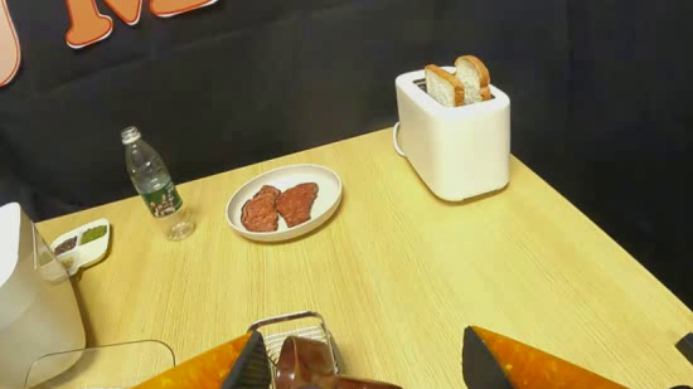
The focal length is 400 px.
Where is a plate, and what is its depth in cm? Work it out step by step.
Location: (294, 174)
Endpoints: (228, 222), (341, 184)
Span in the image = √((341 − 228)² + (222 − 184)²) = 119 px
True span ≈ 20.1 cm
Distance from the camera = focal length × true span / span in the image = 400 × 20.1 / 119 = 67.6 cm
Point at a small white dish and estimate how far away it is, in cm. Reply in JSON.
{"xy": [81, 253], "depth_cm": 61.2}
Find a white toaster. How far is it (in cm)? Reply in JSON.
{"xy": [450, 140], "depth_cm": 51.2}
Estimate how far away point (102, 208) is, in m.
0.799
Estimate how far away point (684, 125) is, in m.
0.611
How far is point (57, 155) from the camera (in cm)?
80.3
